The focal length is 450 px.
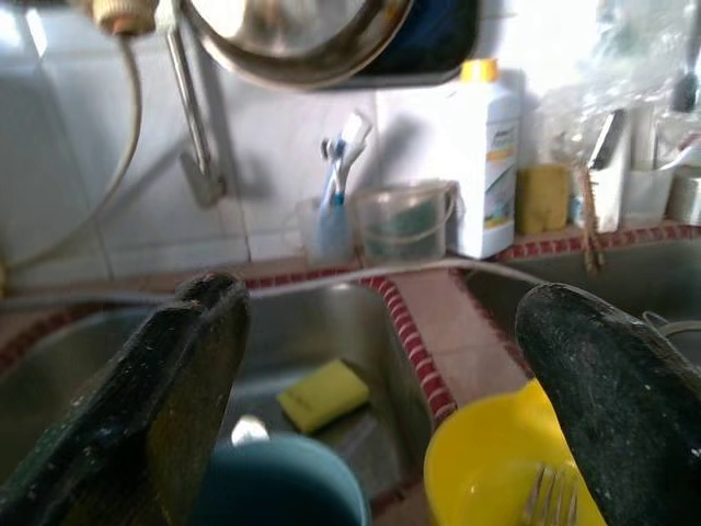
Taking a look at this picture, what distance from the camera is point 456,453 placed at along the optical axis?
0.694 feet

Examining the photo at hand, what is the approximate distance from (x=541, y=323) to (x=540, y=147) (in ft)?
1.757

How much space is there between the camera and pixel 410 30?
0.482 meters

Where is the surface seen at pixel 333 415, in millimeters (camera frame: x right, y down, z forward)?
(-26, 182, 513)

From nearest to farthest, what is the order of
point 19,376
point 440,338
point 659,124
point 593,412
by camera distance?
point 593,412 → point 440,338 → point 19,376 → point 659,124

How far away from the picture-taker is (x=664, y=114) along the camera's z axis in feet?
1.430

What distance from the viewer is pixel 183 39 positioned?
49.4 cm

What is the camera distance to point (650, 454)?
6.3cm

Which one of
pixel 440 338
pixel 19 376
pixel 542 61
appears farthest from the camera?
pixel 542 61

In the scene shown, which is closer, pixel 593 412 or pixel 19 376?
pixel 593 412

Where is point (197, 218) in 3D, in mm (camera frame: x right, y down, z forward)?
(-208, -54, 579)

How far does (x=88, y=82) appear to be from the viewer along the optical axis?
505mm

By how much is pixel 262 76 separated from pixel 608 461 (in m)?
0.508

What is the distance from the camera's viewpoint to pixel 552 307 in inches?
3.48

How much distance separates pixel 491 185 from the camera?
512mm

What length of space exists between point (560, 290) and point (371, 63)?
47.2cm

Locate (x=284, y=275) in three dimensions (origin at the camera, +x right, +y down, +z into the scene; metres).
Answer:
(-0.090, 0.020, 0.555)

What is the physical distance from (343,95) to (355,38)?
0.088m

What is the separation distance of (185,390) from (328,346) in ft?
1.677

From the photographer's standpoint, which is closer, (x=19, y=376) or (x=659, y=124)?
(x=19, y=376)

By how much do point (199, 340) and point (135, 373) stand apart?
1.2cm

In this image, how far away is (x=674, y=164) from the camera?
56.4cm

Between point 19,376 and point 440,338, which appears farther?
point 19,376
